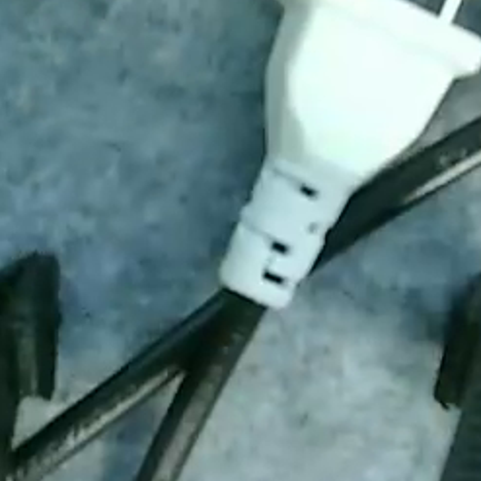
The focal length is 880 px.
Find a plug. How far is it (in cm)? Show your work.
Location: (363, 69)
Endpoints: (279, 34), (411, 142)
Apparent span = √((411 − 279)² + (142 − 34)²) = 171 px
Real span ≈ 2.0 cm
Distance from the camera = focal length × real span ÷ apparent span = 880 × 2.0 ÷ 171 = 10.3 cm
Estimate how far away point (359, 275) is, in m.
0.119
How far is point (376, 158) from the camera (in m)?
0.103
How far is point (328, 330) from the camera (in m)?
0.120
